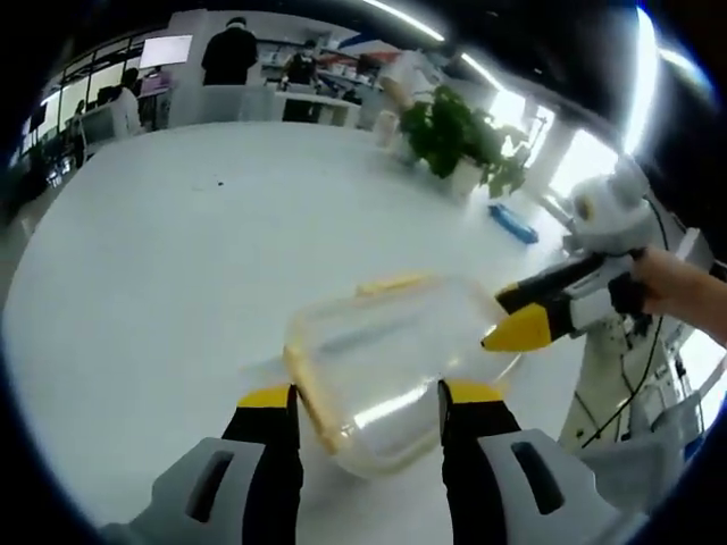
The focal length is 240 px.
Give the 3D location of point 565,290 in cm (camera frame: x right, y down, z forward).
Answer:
(14.0, 1.3, 13.2)

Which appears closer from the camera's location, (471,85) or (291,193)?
(291,193)

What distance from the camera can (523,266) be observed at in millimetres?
463

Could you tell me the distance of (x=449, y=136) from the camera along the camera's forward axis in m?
0.518

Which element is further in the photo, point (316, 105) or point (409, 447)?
point (316, 105)

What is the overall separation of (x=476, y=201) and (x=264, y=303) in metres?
0.698

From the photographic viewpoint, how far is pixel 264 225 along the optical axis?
0.291 metres

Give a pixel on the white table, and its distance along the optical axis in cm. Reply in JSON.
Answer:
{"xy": [170, 273], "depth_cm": 18.9}

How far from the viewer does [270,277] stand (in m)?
0.235

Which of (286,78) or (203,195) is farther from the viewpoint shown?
(286,78)

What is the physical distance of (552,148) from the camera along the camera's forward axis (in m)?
2.908

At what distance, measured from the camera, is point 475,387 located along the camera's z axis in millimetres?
89

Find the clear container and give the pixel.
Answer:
(392,369)

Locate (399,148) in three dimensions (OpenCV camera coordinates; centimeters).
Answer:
(9.4, -40.9, 71.8)

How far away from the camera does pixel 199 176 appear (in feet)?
1.099

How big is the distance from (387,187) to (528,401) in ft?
1.569

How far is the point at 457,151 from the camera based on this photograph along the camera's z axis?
0.533 m

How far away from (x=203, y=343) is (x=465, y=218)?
1.825 ft

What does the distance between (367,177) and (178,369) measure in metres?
0.510
